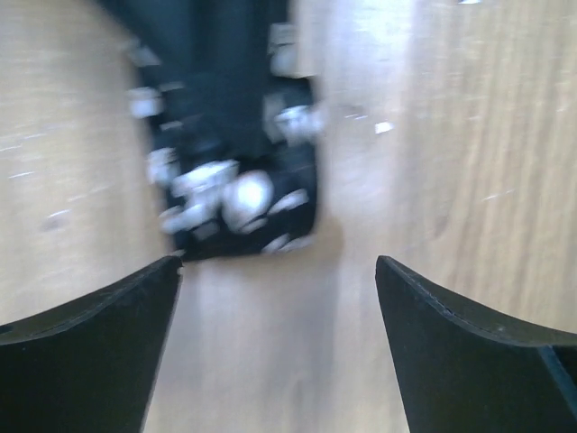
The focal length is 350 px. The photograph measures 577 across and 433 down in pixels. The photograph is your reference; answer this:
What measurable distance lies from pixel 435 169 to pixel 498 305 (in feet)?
0.29

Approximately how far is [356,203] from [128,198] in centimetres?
11.1

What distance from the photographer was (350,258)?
0.18 metres

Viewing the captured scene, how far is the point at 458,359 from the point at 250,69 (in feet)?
0.34

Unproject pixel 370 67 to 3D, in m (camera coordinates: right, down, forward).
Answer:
(0.037, -0.072, 0.165)

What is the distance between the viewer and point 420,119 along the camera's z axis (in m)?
0.17

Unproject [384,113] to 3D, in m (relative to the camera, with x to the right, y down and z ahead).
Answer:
(0.045, -0.052, 0.170)

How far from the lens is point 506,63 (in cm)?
17.1

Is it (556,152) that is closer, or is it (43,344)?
(43,344)

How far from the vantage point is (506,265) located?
0.640ft

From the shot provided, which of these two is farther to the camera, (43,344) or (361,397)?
(361,397)

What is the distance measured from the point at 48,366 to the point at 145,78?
11.4 centimetres

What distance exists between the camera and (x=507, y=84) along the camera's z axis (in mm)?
173

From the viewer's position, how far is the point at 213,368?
0.628ft

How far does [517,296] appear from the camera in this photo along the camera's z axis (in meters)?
0.20

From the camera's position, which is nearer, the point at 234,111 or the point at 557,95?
the point at 234,111

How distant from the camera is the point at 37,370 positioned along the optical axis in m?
0.07
